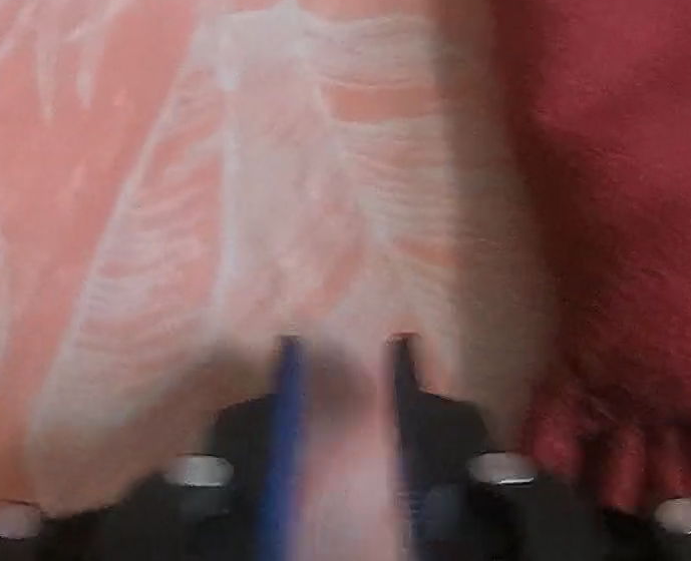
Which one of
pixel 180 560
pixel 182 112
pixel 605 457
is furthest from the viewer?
pixel 182 112

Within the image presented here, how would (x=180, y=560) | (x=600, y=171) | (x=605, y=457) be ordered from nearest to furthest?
(x=180, y=560) → (x=605, y=457) → (x=600, y=171)

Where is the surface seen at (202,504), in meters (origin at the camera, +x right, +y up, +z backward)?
(-0.019, -0.031, -0.079)

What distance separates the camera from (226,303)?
148 millimetres

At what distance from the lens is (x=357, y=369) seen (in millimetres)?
143

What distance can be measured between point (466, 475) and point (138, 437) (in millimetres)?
79

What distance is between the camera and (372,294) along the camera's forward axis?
0.497ft

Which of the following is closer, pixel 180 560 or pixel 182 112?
pixel 180 560

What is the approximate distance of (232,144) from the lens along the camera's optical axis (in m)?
0.170

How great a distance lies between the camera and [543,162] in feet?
0.503

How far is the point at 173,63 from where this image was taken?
184 millimetres

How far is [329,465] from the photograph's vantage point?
133 millimetres

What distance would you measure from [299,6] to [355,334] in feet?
0.396

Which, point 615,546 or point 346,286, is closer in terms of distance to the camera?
point 615,546

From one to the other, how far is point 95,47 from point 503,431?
0.172 metres

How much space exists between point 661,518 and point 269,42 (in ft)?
0.575

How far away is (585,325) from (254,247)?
0.082 meters

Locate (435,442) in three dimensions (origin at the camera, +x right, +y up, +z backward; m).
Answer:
(0.014, -0.026, -0.096)

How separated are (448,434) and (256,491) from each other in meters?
0.032

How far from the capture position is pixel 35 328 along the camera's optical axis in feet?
0.462

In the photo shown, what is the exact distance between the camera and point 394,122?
0.176 m

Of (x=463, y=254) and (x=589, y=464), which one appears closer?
(x=589, y=464)

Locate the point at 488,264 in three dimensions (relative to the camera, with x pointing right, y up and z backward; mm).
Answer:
(37, 4, -157)
